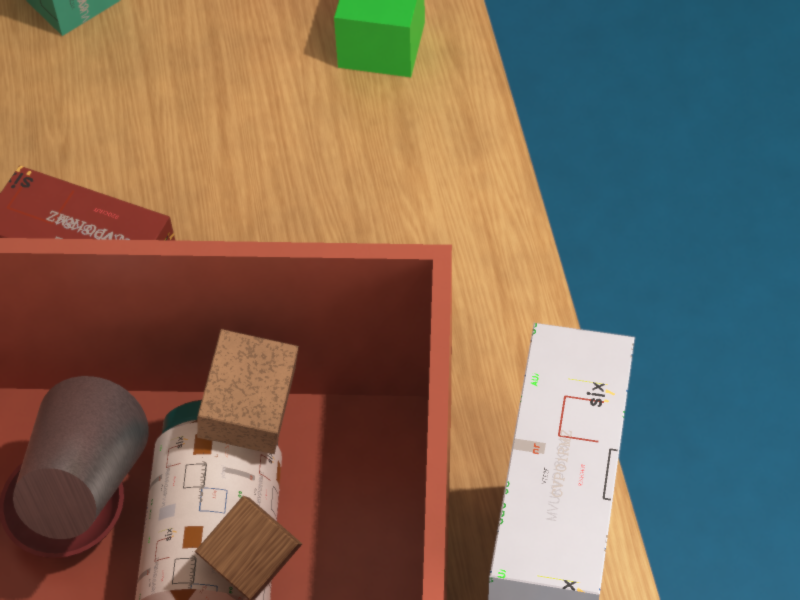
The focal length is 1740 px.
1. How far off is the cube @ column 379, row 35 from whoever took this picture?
134.3 cm
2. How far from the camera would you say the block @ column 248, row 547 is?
101.6 cm
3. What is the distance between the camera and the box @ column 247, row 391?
108.2 cm
